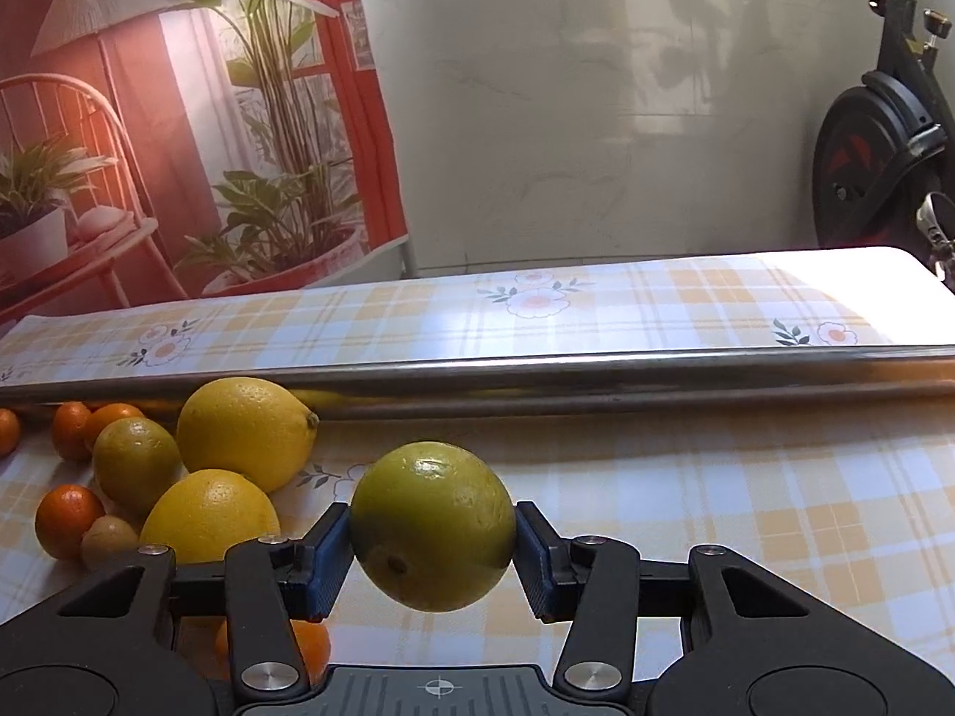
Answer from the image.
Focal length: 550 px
Trading the positions of the lime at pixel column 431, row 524 and the lemon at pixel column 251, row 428, which of them, the lemon or the lime, moves to the left?
[1] the lemon
[2] the lime
-> [2] the lime
Which direction, as seen by the camera, would carry the lime away from the lemon rather than toward it: left or right?
[1] left
[2] right
-> [2] right
